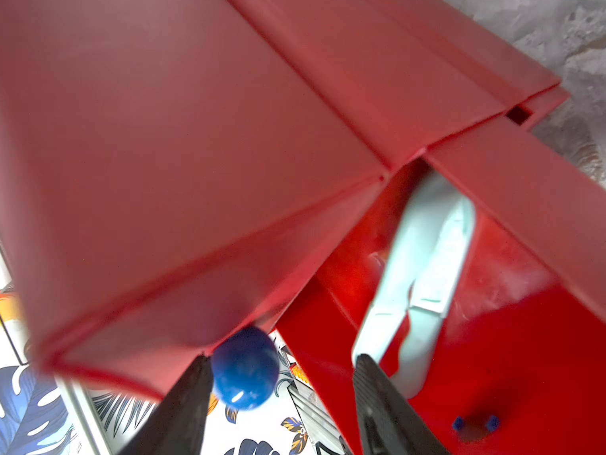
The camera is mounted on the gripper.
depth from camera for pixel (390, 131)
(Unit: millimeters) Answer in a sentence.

From the viewpoint of this photo, pixel (390, 131) is 74 millimeters away.

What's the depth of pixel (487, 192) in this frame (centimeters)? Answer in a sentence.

Pixel (487, 192) has a depth from the camera of 7 centimeters.

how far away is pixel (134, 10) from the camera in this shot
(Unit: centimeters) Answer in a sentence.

The camera sees pixel (134, 10) at a depth of 8 centimeters.

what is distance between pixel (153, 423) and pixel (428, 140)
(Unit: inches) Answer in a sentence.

The estimated distance from pixel (428, 140) to pixel (153, 423) is 4 inches.

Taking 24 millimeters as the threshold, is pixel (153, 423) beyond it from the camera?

Yep.

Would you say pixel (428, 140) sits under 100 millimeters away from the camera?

Yep.

